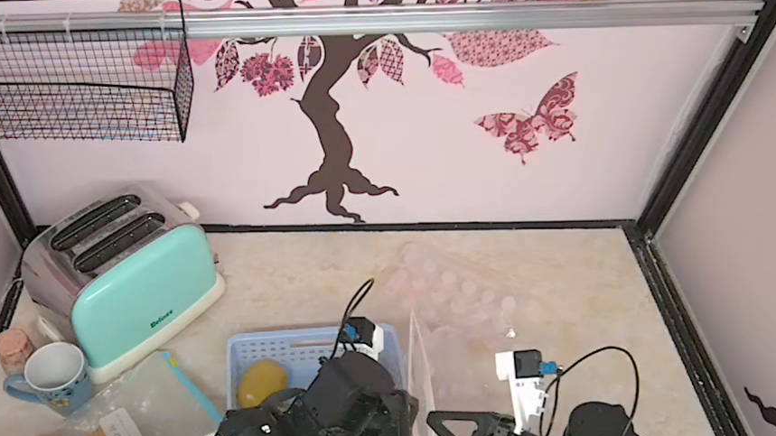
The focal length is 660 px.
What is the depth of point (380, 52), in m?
1.016
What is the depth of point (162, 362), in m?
0.996
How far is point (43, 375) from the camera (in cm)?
95.0
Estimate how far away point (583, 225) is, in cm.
125.0
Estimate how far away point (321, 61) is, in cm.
103.0
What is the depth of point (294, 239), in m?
1.230
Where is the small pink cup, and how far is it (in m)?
(13, 347), 0.932 m
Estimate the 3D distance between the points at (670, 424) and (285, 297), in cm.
63.1
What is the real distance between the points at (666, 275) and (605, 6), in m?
0.530
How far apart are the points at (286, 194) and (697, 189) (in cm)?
72.8
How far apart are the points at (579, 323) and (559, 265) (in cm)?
12.9
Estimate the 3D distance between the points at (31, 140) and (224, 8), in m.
0.420
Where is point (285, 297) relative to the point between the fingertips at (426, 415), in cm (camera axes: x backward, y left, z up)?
-37.1, 17.9, 13.3
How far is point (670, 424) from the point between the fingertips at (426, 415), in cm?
45.9
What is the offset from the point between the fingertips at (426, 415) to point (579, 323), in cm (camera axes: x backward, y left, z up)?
-33.3, -31.4, 9.0
